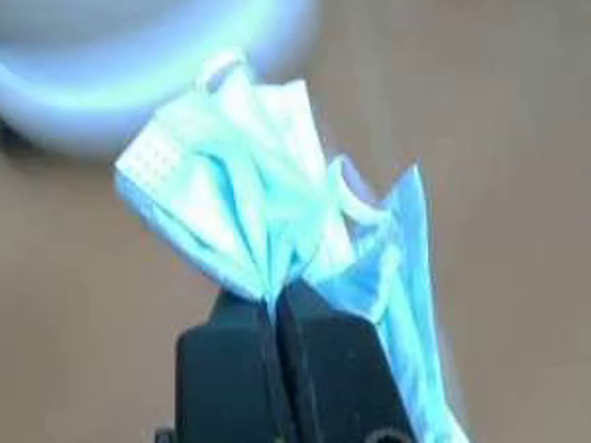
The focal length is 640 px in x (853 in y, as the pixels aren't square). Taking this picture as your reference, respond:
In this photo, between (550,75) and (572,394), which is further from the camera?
(550,75)

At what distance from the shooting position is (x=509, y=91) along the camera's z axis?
24.20 inches

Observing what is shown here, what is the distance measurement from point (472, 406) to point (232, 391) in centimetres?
37.2

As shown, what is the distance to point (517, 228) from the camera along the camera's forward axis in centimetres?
52.8

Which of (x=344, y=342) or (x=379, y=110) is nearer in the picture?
(x=344, y=342)

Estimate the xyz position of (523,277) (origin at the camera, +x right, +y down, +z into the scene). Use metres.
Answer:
(0.168, 0.033, 0.501)

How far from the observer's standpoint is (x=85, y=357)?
0.476 m

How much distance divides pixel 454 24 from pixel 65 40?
38.2 centimetres

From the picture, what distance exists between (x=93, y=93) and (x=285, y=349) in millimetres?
530

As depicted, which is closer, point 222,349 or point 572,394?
point 222,349

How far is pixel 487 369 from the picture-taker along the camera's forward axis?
0.459 m

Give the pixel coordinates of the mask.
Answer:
[260, 196]

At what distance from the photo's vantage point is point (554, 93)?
610 millimetres

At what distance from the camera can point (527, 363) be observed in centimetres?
46.1

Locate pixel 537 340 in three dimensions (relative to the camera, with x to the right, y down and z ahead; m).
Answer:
(0.168, 0.064, 0.470)

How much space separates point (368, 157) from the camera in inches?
22.85

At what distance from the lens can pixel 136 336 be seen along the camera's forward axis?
48.6 cm

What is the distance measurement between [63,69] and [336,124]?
0.865 feet
